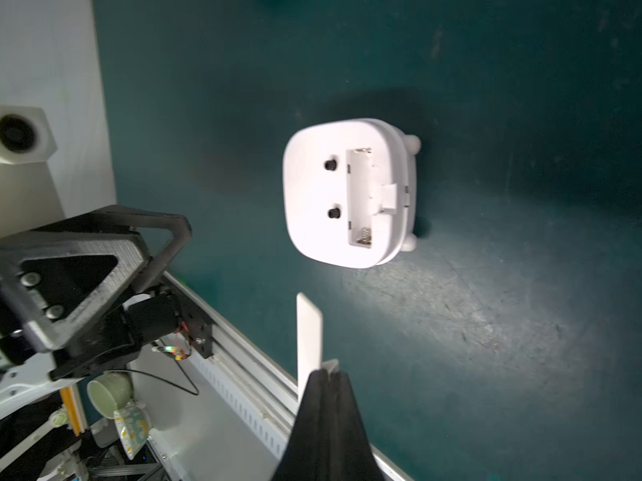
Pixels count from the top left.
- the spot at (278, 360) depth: 310 millimeters
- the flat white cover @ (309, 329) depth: 108 millimeters
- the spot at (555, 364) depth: 157 millimeters
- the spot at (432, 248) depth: 187 millimeters
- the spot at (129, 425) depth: 623 millimeters
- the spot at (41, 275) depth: 144 millimeters
